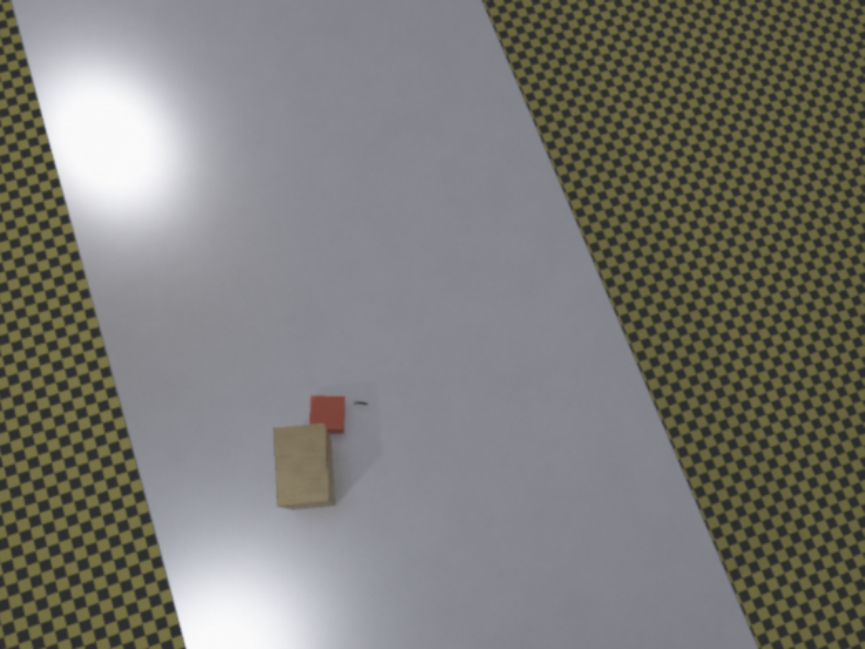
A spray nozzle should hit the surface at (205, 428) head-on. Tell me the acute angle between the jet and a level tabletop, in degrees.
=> 90
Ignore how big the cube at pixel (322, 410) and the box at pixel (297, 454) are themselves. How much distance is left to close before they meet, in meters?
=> 0.01
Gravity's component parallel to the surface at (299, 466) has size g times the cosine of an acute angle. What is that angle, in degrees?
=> 90
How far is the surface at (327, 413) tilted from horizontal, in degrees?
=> 0
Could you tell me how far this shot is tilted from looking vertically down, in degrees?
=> 16
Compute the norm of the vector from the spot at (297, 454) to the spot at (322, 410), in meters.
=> 0.15
